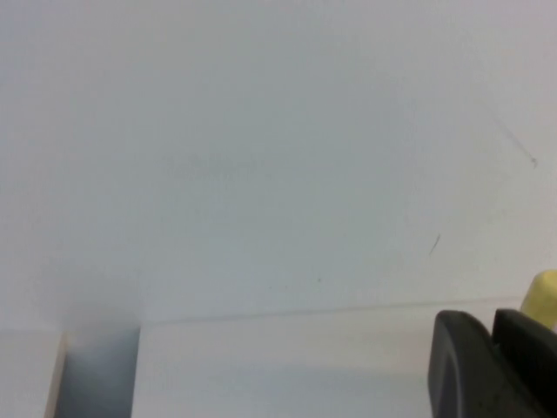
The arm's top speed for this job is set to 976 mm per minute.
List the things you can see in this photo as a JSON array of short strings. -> ["pale wall or panel with dark marks", "white flat surface", "dark gripper fingers", "yellow object"]
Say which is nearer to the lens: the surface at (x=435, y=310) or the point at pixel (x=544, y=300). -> The point at pixel (x=544, y=300)
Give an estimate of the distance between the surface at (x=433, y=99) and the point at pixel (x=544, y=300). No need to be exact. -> 24 centimetres
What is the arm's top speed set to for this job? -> It is set to 976 mm per minute.
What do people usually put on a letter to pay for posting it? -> A postage stamp
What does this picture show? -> A mostly blank, pale wall or panel above a white flat surface, with dark gripper parts and a bit of something yellow in the lower right corner.
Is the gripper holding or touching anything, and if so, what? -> There is something yellow right by the gripper's dark fingers, but it's not clear whether they are holding or touching it.
